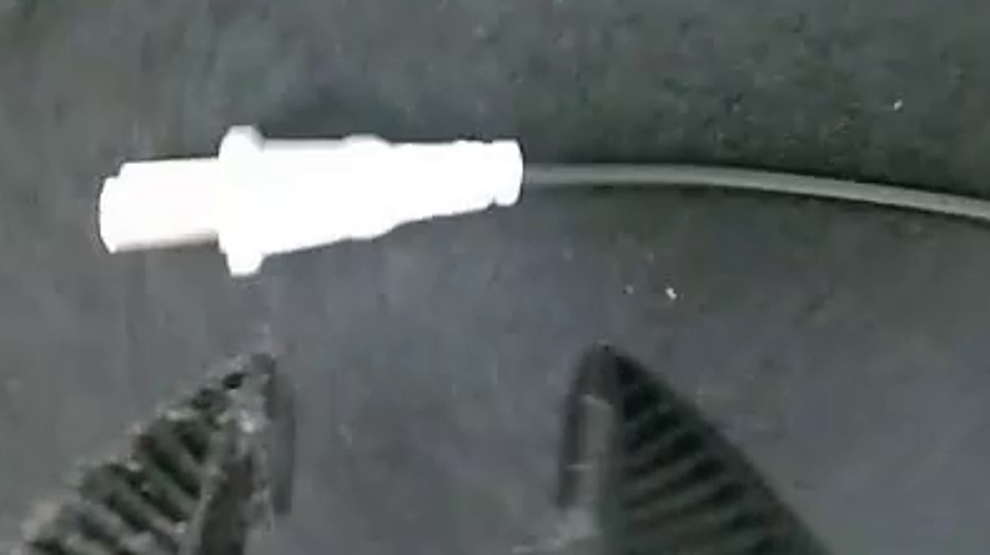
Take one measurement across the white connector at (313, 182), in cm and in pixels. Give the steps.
Physical size ≈ 5.4 cm
Endpoints: (102, 238), (471, 141)
Size in the image = √((471 − 102)² + (238 − 141)²) = 382 px
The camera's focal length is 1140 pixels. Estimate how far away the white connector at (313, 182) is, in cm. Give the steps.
Depth = focal length × physical size ÷ size in the image = 1140 × 5.4 ÷ 382 = 16.1 cm
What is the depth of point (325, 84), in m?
0.152
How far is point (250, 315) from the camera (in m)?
0.169
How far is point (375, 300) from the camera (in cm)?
16.8
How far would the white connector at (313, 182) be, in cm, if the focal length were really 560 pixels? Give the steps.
Depth = focal length × physical size ÷ size in the image = 560 × 5.4 ÷ 382 = 7.9 cm
